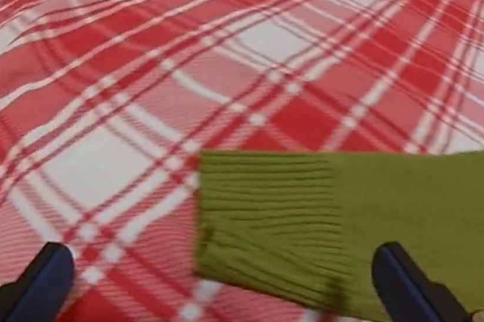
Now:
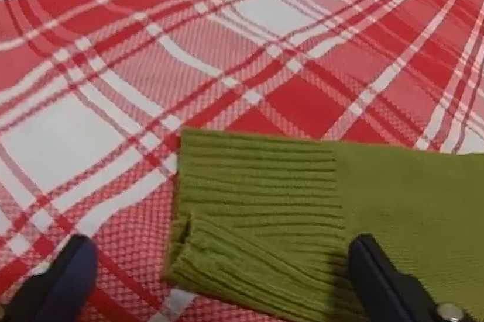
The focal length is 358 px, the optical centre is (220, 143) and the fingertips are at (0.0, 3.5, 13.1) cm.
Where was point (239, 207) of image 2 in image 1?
[253, 212]
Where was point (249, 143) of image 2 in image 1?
[257, 159]
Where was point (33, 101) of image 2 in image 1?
[69, 134]
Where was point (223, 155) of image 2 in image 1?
[237, 170]
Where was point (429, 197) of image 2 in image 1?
[417, 194]
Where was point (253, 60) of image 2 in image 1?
[256, 86]
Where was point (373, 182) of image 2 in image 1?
[365, 185]
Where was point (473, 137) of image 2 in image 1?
[461, 137]
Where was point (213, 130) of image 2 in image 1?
[227, 150]
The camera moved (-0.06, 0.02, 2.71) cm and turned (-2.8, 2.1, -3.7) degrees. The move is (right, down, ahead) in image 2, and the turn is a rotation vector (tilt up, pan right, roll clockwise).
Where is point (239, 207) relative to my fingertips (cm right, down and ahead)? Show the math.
Same point in image 1: (253, 212)
Lens distortion: too large to triangulate
Depth ≈ 12.6 cm
Right of the camera = (x − centre x) × depth ÷ focal length = (239 − 220) × 12.6 ÷ 358 = 0.7 cm
Down from the camera = (y − centre y) × depth ÷ focal length = (207 − 143) × 12.6 ÷ 358 = 2.3 cm
From the fingertips = (right, down, depth) − fingertips = (0.7, 2.3, 12.6) − (0.0, 3.5, 13.1) = (0.7, -1.2, -0.5) cm
If I closed now, would that point be between the fingertips? maybe
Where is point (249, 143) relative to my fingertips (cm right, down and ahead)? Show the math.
Same point in image 1: (257, 159)
Lens distortion: small
With the camera's turn undone = (257, 159) rotated by (2.8, -2.1, 3.7) degrees = (243, 143)
Parallax in x = 243 − 249 = -6 px, too small to triangulate
Depth ≈ 14.2 cm
Right of the camera = (x − centre x) × depth ÷ focal length = (249 − 220) × 14.2 ÷ 358 = 1.2 cm
Down from the camera = (y − centre y) × depth ÷ focal length = (143 − 143) × 14.2 ÷ 358 = 0.0 cm
From the fingertips = (right, down, depth) − fingertips = (1.2, 0.0, 14.2) − (0.0, 3.5, 13.1) = (1.2, -3.5, 1.1) cm
If I closed now, would that point be between the fingertips? no
